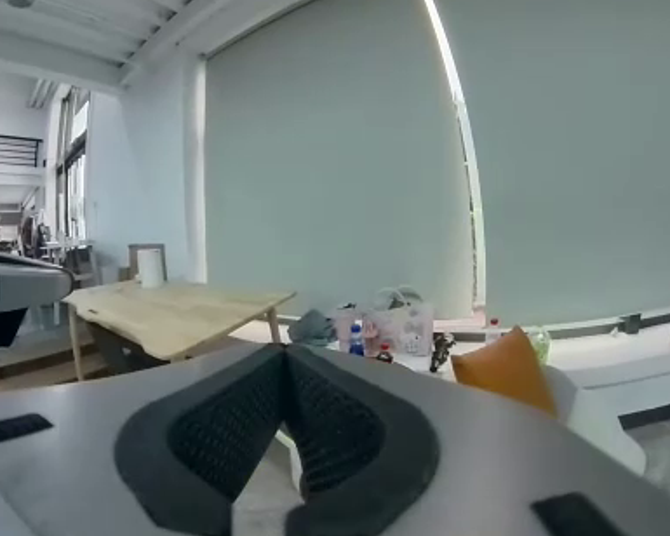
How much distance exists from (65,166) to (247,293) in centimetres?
656.7

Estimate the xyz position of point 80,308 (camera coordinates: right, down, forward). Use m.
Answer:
(-1.233, 0.268, 0.967)

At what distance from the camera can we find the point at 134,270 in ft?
6.970

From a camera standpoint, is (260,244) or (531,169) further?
(260,244)

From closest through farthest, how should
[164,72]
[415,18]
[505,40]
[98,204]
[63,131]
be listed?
[505,40] → [415,18] → [164,72] → [98,204] → [63,131]

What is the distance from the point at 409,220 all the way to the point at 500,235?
43.9cm

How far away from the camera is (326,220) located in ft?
4.941

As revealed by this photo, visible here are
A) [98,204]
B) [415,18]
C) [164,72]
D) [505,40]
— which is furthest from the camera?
[98,204]

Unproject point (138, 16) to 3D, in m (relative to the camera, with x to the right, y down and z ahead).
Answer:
(-1.584, -2.054, 1.181)

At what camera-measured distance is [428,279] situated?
1382mm

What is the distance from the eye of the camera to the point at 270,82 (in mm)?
1447

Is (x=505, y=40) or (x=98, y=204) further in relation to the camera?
(x=98, y=204)

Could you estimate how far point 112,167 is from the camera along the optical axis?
2.177 metres

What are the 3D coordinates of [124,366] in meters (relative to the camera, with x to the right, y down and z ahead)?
(-1.004, 0.538, 1.052)

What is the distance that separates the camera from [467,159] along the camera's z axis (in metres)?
1.171

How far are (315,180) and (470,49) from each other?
1.088 m

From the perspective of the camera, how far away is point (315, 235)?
1.547 meters

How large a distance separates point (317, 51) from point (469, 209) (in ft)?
4.189

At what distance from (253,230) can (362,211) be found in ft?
2.489

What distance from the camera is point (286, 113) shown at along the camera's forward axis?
1.453m

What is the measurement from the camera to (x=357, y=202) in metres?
1.420

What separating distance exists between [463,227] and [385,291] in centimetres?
51.8

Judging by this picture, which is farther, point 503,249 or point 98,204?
point 98,204
